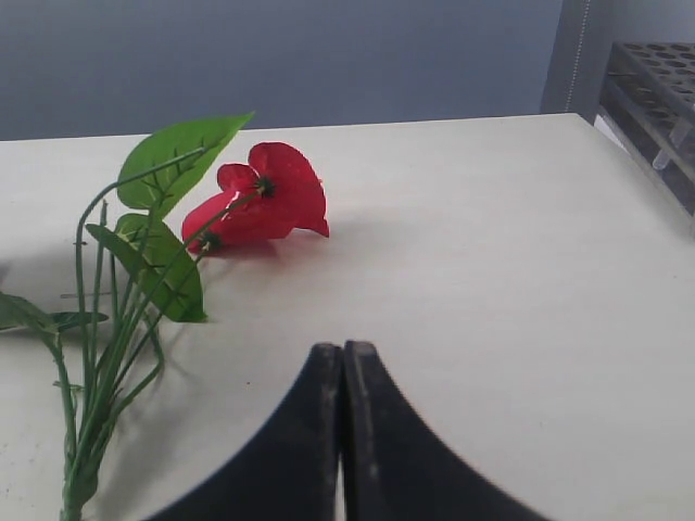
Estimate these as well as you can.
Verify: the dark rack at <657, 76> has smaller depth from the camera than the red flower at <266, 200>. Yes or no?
No
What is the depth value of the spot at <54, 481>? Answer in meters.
Roughly 0.281 meters
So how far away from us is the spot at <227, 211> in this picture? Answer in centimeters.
Roughly 41.0 centimeters
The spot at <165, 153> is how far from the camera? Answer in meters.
Roughly 0.372 meters
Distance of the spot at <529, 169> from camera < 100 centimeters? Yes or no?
Yes
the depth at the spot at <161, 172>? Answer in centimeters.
Roughly 36.9 centimeters
